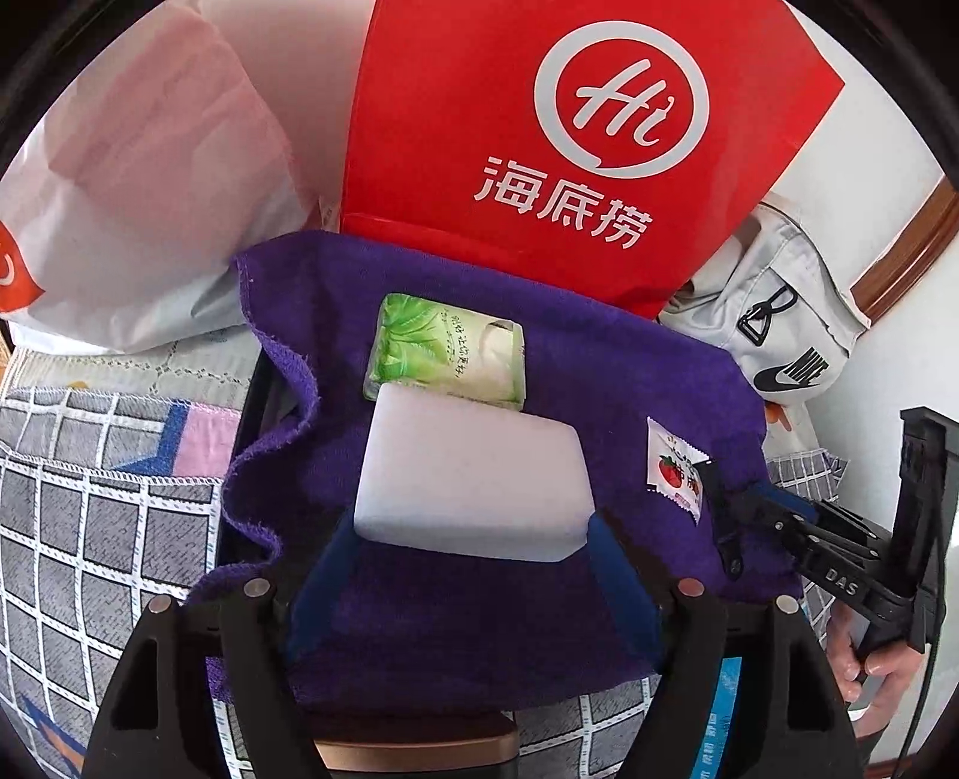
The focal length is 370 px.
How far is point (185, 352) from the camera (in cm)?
15.0
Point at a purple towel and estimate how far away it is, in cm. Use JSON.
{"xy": [431, 631], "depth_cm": 13.3}
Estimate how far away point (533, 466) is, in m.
0.12
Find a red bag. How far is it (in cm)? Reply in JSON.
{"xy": [554, 141], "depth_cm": 12.9}
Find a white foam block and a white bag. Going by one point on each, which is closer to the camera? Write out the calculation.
White foam block: pixel (457, 477), depth ≈ 11.4 cm
White bag: pixel (767, 301), depth ≈ 22.1 cm
Depths: 11.4 < 22.1
Closer to the camera: white foam block
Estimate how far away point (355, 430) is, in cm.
16.0
